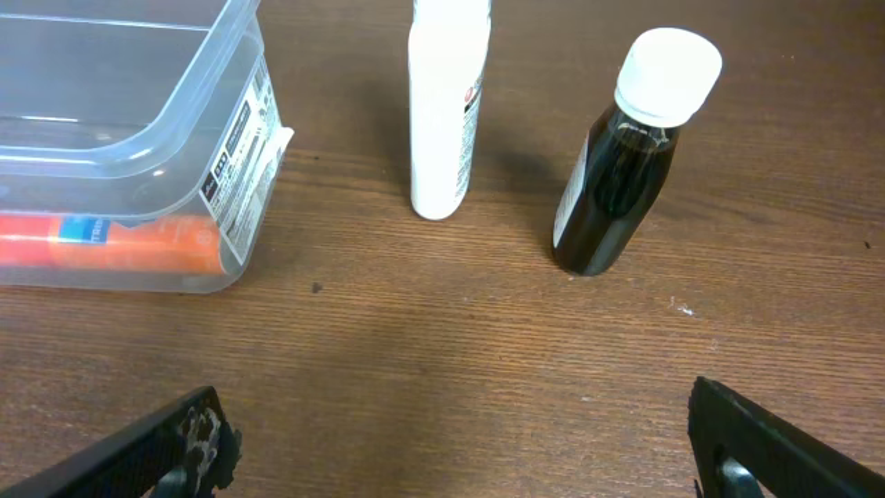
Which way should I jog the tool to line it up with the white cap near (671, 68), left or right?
right

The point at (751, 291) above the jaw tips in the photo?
yes

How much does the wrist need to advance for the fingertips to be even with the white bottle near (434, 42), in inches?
about 4.4 in

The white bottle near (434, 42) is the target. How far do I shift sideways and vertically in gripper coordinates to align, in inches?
left: 0.1 in, up: 2.8 in

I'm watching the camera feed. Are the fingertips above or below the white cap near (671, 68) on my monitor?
below

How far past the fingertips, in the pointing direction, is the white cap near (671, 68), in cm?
about 8.9 cm

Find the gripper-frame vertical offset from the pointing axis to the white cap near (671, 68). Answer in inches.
up: 2.5 in

